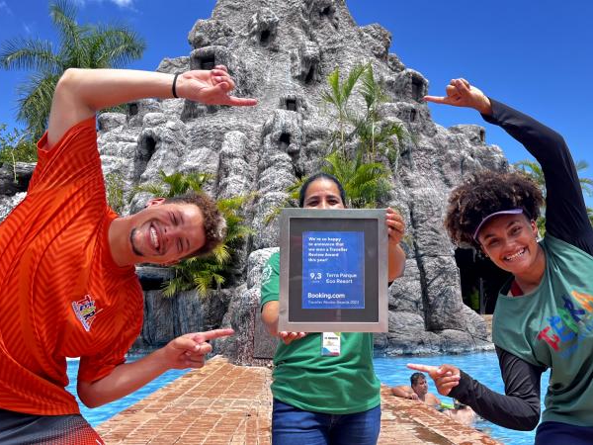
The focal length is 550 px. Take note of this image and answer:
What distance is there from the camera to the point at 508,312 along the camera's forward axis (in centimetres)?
209

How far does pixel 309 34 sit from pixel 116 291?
27312 mm

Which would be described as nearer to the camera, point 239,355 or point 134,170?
point 239,355

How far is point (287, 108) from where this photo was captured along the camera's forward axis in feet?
73.5

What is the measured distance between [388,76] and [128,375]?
2597 cm

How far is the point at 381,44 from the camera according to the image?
93.0 ft

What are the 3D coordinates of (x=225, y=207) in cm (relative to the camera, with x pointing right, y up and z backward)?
(-204, 45, -1619)

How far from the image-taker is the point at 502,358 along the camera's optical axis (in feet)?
6.77

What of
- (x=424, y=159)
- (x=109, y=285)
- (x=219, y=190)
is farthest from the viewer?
(x=424, y=159)

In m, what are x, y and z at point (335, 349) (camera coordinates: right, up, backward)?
(0.17, -0.53, -2.31)

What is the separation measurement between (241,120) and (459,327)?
11.2 metres

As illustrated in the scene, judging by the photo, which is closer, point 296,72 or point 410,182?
point 410,182

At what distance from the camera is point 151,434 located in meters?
4.79

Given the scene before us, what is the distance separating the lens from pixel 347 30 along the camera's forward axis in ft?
93.2

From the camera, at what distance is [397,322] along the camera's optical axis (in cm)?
1610

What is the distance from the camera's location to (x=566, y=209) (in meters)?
2.06

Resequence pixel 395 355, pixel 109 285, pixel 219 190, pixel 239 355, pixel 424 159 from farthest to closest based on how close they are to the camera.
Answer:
pixel 424 159 → pixel 219 190 → pixel 395 355 → pixel 239 355 → pixel 109 285

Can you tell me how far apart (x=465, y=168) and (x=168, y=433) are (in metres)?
21.3

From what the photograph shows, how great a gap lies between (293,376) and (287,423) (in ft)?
0.62

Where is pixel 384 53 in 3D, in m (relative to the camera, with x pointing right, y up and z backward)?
(4.63, 8.81, -28.52)

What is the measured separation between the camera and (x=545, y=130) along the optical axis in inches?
82.4

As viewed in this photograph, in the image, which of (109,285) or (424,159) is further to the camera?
(424,159)

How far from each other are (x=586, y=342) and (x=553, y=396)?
29 centimetres
